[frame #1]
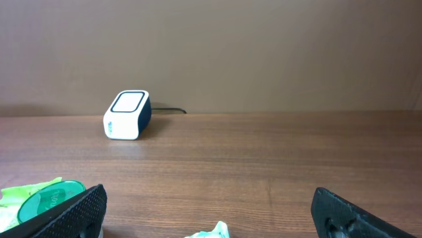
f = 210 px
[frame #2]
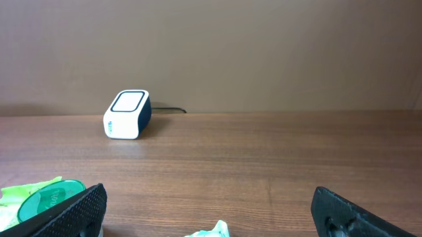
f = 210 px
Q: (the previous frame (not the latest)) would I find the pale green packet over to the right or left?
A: Left
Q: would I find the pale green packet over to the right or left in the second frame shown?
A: Left
